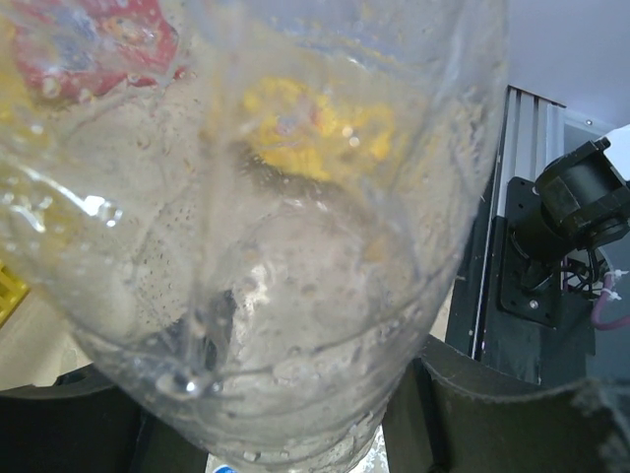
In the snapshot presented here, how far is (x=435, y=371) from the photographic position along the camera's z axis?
3.03 inches

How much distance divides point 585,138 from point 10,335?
2.510 ft

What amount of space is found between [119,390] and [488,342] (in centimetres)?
40.6

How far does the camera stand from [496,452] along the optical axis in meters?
0.052

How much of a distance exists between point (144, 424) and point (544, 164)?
0.606 meters

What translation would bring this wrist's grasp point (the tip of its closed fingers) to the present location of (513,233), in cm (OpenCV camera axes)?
(24.2, -3.3, 31.7)

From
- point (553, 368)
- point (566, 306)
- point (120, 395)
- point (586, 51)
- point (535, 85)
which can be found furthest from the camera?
point (535, 85)

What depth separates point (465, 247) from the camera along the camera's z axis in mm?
454

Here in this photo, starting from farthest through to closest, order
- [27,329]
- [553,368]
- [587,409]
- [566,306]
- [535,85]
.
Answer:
[535,85], [566,306], [553,368], [27,329], [587,409]

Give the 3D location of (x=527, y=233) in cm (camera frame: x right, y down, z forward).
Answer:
(23.7, -0.8, 44.0)

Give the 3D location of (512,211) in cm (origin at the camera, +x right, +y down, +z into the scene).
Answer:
(24.3, -3.6, 48.5)

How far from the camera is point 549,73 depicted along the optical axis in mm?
574

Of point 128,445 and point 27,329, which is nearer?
point 128,445

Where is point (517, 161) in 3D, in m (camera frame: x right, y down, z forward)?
(0.278, -0.111, 0.541)

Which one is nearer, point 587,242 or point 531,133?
point 587,242

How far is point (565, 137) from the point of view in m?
0.577

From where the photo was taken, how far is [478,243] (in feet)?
1.539

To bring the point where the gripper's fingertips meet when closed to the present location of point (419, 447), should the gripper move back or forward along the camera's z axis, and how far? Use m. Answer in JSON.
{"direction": "back", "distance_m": 0.071}

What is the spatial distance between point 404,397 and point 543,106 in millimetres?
660

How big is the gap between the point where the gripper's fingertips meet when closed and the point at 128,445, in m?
0.086

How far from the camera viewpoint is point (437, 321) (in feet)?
1.343

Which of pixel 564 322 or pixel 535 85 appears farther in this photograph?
pixel 535 85

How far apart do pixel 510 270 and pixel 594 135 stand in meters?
0.319

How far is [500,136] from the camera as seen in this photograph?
55.5 cm

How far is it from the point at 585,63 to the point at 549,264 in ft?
1.054

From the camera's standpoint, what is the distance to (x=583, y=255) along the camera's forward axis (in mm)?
464

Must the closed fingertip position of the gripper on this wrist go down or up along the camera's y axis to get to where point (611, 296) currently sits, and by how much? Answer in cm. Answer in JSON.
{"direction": "down", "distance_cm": 4.2}
